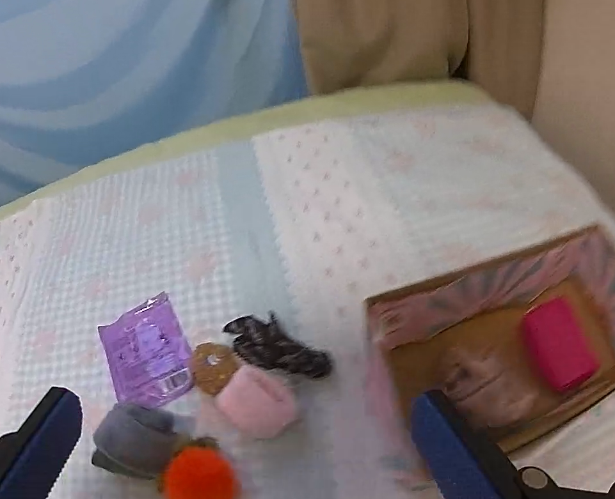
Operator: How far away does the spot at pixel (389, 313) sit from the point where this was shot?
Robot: 0.342 meters
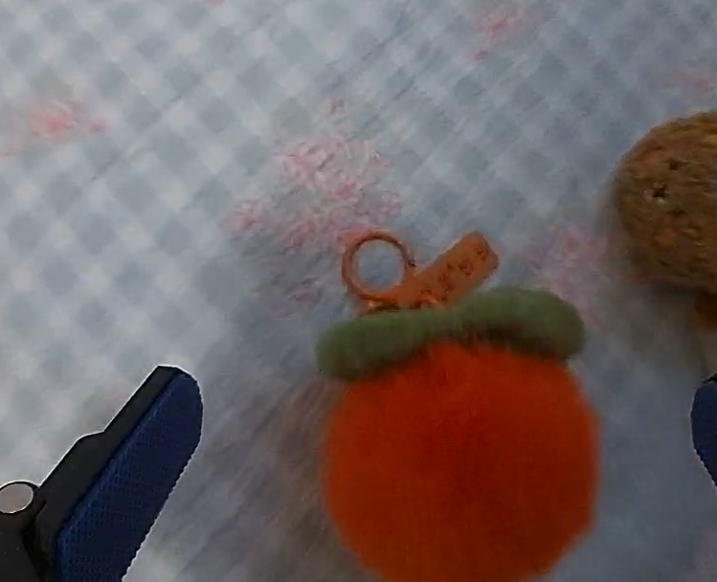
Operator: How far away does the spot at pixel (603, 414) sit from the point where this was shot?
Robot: 0.183 meters
